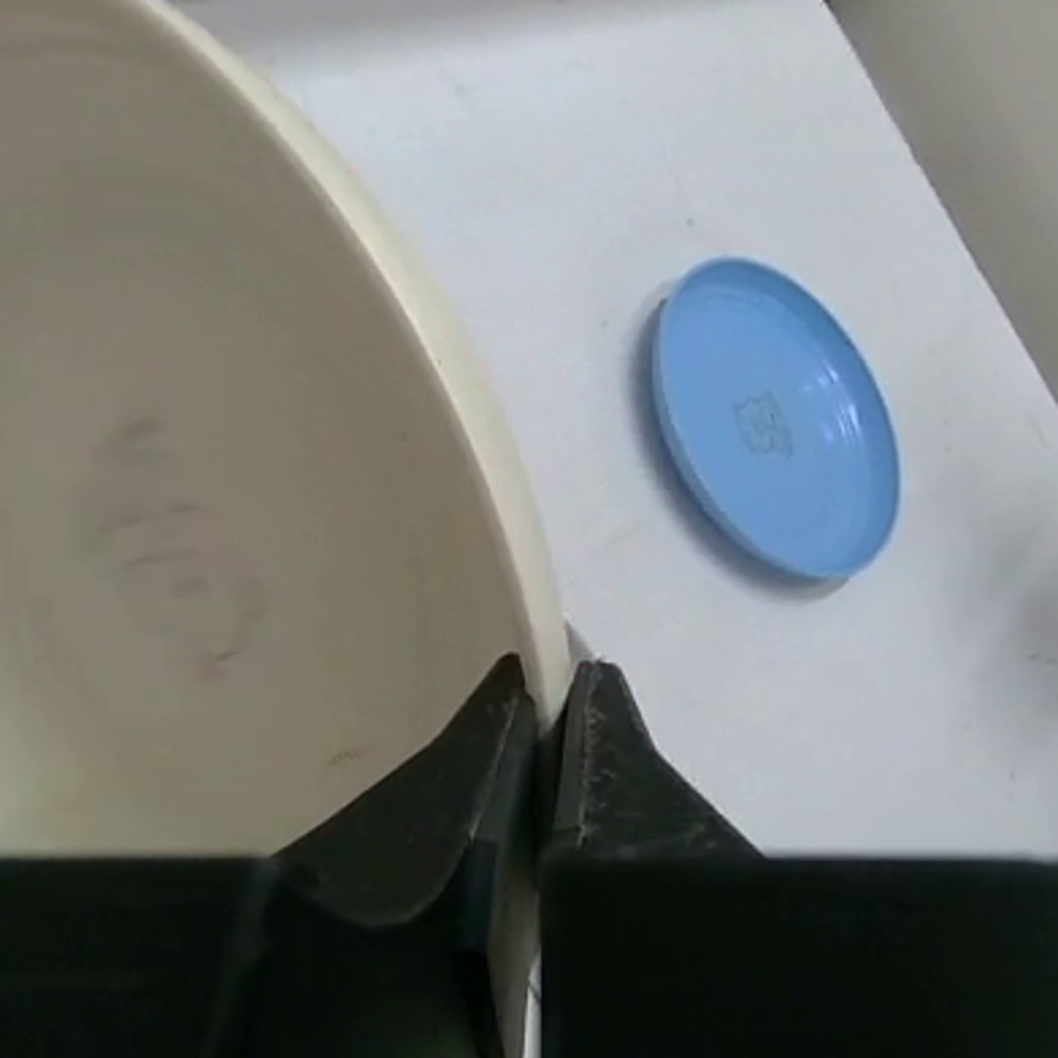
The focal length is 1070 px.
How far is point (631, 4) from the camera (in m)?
0.691
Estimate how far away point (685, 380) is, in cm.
59.8
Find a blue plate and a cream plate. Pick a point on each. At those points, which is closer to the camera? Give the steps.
Blue plate: pixel (775, 431), depth ≈ 63.4 cm
Cream plate: pixel (158, 458), depth ≈ 19.6 cm
Compare the depths: 19.6 < 63.4
Answer: cream plate
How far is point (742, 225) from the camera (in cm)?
68.9
